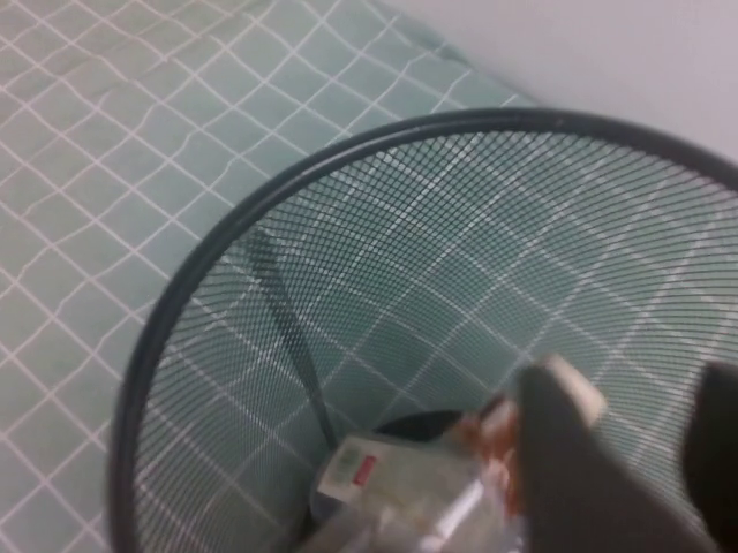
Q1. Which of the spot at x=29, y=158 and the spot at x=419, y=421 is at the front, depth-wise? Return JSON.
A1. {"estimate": "spot at x=419, y=421"}

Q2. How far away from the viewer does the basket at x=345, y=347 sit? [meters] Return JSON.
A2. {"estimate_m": 0.502}

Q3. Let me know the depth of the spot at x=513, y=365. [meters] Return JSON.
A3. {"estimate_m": 0.491}

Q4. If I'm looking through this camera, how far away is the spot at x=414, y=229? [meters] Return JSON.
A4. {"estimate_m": 0.550}

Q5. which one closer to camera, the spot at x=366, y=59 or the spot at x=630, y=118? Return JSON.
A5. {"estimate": "spot at x=630, y=118"}

